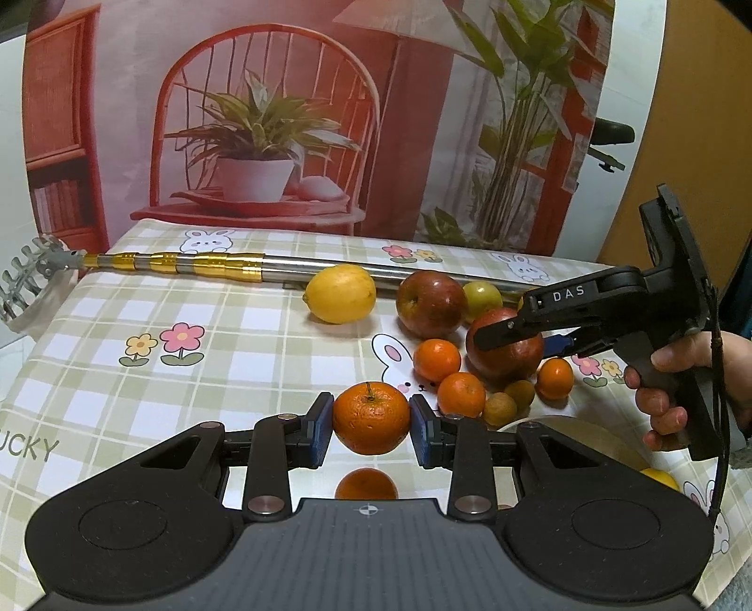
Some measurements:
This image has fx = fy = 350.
How wide does the lemon at (340, 293) measure (inches)? Tell me briefly. 2.4 inches, roughly.
how far apart the lemon at (340, 293) and the orange at (437, 359)
Measure in inches. Tell me briefly. approx 3.8 inches
